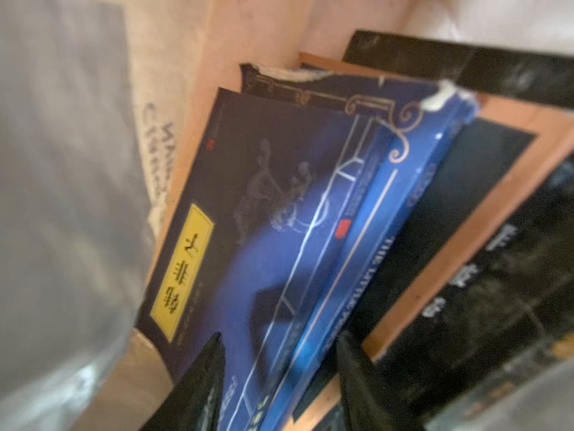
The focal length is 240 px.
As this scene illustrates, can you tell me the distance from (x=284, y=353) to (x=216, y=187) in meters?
0.090

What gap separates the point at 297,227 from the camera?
3.85 inches

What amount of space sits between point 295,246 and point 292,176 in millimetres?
27

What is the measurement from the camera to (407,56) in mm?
109

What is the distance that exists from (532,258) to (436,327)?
32mm

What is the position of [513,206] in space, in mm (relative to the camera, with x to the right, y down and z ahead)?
(60, -2, 67)

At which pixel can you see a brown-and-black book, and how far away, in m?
(489, 194), 0.071 m

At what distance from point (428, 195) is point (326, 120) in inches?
1.72

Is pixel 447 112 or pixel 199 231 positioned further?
pixel 199 231

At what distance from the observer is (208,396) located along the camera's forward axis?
76mm

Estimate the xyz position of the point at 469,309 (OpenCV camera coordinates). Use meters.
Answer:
(0.056, 0.027, 0.077)

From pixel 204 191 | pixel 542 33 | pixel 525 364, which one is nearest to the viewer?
pixel 525 364

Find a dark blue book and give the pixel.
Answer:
[264, 208]

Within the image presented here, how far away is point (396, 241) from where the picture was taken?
8.8 centimetres

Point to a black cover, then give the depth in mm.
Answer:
(551,85), 74 mm

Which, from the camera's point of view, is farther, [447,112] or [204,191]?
[204,191]

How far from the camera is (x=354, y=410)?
0.261ft

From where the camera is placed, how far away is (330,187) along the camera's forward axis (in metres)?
0.089

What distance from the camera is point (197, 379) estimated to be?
0.229 ft

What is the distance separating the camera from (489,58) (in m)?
0.087
